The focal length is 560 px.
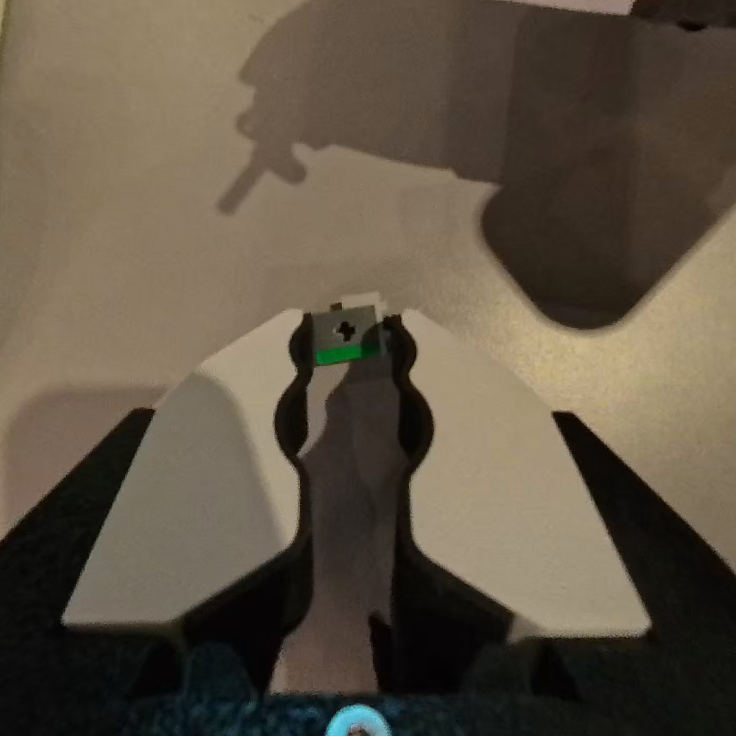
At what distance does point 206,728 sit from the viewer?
2.00 inches

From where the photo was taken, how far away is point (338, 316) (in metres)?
0.140

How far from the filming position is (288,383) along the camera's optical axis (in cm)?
10.1

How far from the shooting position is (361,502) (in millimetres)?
145

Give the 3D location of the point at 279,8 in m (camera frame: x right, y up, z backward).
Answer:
(-0.025, 0.100, -0.151)

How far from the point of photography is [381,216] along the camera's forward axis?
14.9 cm

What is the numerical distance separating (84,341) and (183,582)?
0.329 feet

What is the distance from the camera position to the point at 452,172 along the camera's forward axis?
15.0 cm

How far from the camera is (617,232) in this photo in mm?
150

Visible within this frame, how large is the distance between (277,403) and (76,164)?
0.337ft

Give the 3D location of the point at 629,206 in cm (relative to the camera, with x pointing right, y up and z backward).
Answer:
(7.0, 4.4, -15.1)

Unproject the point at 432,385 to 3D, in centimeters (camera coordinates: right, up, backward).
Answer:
(1.2, -0.3, -10.2)

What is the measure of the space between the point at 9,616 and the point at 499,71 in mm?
161

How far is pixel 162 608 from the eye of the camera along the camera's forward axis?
2.54 inches

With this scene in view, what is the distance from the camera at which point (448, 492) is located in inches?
3.17
